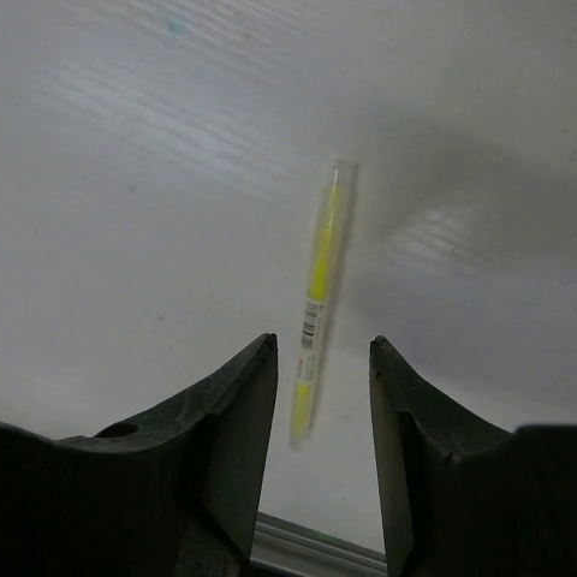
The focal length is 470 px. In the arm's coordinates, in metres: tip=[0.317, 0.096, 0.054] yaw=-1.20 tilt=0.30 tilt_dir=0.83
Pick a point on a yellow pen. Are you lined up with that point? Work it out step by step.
Yellow pen: at (331, 227)
Where the gripper would land: (339, 280)
Error right in the picture ≈ -0.003 m
Error up in the picture ≈ 0.024 m
Picture right, in the arm's axes = (cos(yaw), sin(yaw)) = (cos(-1.20), sin(-1.20)) = (0.362, -0.932)
Picture up, in the arm's axes = (-sin(yaw), cos(yaw)) = (0.932, 0.362)
Move = error right * picture right + error up * picture up = -0.003 * (0.362, -0.932) + 0.024 * (0.932, 0.362) = (0.021, 0.011) m
New position = tip + move = (0.317, 0.096) + (0.021, 0.011) = (0.338, 0.107) m
Distance to move = sqrt(0.021^2 + 0.011^2) = 0.024 m
Lined up (within 0.02 m)? 0.024 >= 0.02, so no
